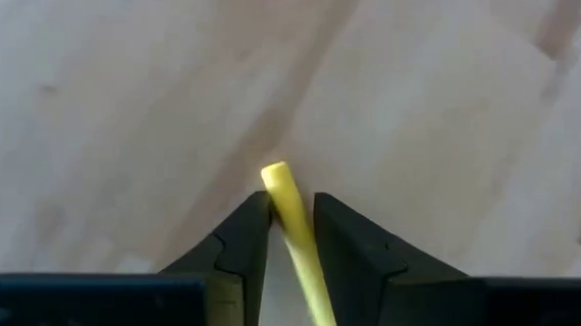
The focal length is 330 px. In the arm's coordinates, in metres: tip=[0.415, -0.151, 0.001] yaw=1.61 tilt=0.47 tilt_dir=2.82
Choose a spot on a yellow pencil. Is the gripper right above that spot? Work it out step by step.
Yellow pencil: at (282, 185)
Where the gripper would land: (295, 210)
Error right in the picture ≈ -0.007 m
Error up in the picture ≈ 0.008 m
Picture right, in the arm's axes = (cos(yaw), sin(yaw)) = (cos(1.61), sin(1.61)) = (-0.039, 0.999)
Picture up, in the arm's axes = (-sin(yaw), cos(yaw)) = (-0.999, -0.039)
Move = error right · picture right + error up · picture up = -0.007 · (-0.039, 0.999) + 0.008 · (-0.999, -0.039) = (-0.008, -0.007) m
Goal = tip + move = (0.415, -0.151) + (-0.008, -0.007) = (0.407, -0.158) m
Length of the move = √((-0.008)² + (-0.007)²) = 0.011 m
Lined up (within 0.02 m)? 0.011 < 0.02, so yes
